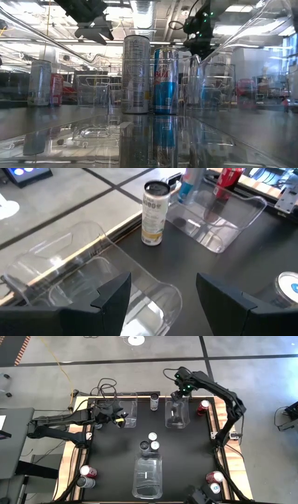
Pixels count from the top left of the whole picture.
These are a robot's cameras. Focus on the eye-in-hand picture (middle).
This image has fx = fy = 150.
Prompt: Longest visible extent of the tall pale can at x=155, y=213? Answer in centimeters.
Response: 15.9 centimeters

Prompt: Teleop here, how wide is the tall pale can at x=155, y=213 so I can set the jaws? Answer in centimeters.
Response: 5.4 centimeters

